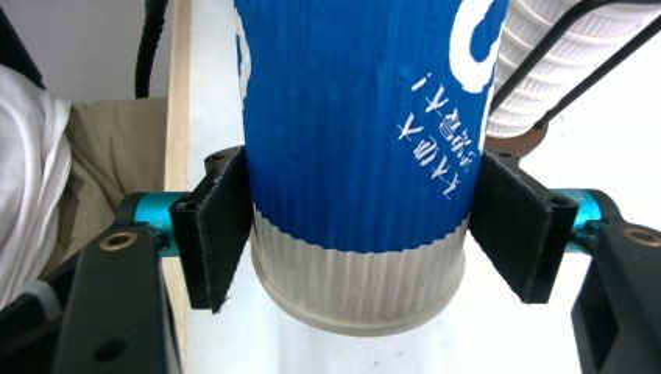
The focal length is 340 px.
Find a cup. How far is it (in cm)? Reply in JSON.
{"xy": [365, 74], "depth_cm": 6.4}
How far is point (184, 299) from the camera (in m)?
0.181
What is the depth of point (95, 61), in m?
0.953
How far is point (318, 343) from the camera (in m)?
0.180
